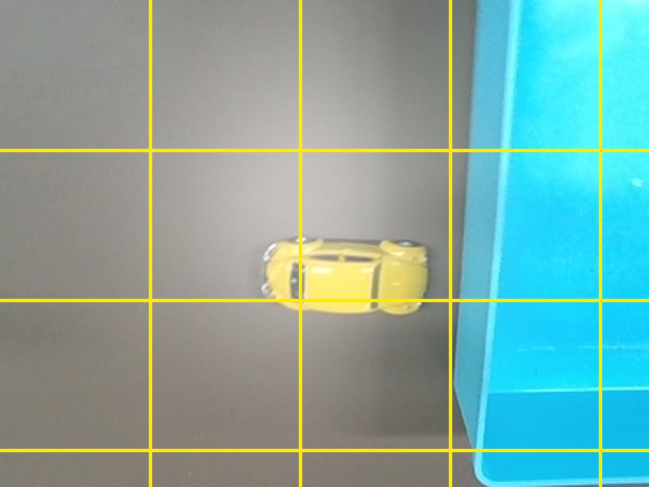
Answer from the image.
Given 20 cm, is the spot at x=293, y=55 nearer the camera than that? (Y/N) N.
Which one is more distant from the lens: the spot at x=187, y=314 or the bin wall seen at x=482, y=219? spot at x=187, y=314
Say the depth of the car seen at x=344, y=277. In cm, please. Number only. 43.5
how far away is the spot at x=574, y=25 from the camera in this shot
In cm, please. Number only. 43.1
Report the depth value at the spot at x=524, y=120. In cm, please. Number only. 44.5
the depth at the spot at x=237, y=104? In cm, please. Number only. 43.1
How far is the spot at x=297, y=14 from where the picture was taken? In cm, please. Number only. 42.0
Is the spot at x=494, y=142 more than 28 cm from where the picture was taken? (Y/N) Y.
